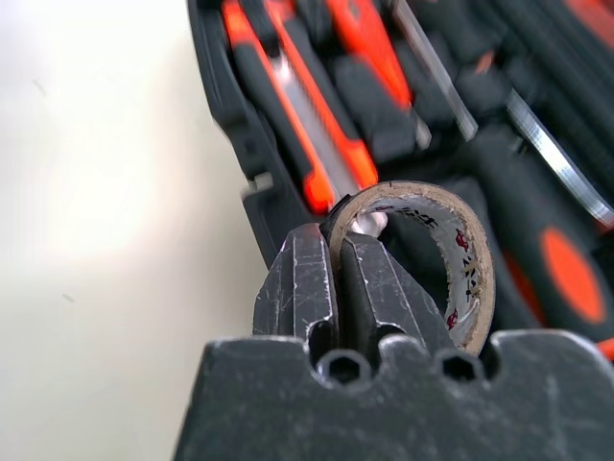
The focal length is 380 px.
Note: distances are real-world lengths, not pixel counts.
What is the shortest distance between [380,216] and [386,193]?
0.034 m

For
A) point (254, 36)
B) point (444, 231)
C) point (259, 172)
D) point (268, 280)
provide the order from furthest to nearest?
point (254, 36) → point (259, 172) → point (444, 231) → point (268, 280)

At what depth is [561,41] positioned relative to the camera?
16.0 cm

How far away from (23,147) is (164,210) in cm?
8.3

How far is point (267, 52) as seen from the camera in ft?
0.570

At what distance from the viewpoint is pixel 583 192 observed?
0.481ft

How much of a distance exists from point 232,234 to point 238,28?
97mm

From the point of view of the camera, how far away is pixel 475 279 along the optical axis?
9.6cm

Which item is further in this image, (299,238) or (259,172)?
(259,172)

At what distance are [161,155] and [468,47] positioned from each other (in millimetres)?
149

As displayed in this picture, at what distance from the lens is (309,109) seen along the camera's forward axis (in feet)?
0.522

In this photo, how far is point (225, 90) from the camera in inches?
6.43

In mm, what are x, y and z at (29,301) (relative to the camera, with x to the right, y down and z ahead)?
(-117, 31, 160)

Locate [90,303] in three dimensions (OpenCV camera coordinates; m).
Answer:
(-0.090, 0.032, 0.160)

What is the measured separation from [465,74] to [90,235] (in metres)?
0.180

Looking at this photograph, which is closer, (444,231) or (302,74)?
(444,231)

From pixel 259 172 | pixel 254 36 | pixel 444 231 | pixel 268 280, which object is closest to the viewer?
pixel 268 280

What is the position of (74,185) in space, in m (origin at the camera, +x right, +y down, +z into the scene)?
(-0.108, -0.020, 0.179)

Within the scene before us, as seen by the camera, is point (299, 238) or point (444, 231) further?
point (444, 231)

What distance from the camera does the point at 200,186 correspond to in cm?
17.7

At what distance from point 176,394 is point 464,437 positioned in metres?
0.132

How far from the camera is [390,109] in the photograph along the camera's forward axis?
0.520 feet

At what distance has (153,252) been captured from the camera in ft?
0.546
